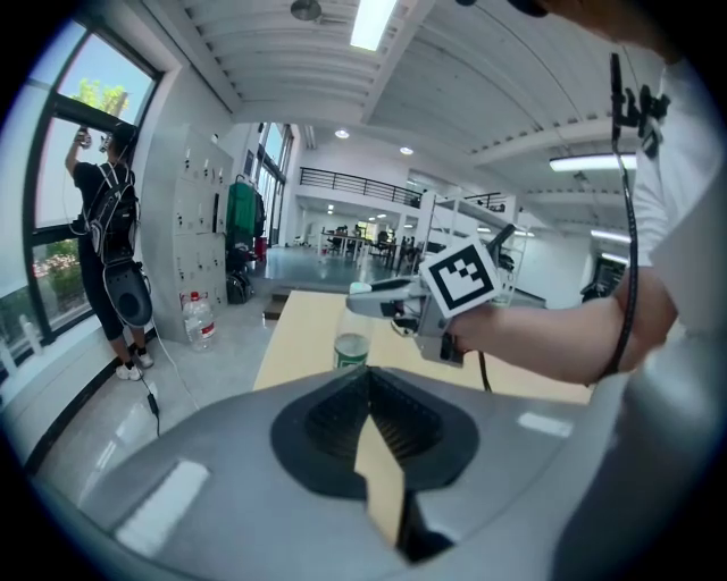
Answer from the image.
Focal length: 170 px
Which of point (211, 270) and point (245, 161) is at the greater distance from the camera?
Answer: point (245, 161)
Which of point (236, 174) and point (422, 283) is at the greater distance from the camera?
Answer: point (236, 174)
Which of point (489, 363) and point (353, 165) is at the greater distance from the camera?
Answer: point (353, 165)
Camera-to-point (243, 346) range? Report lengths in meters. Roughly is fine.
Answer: 1.2
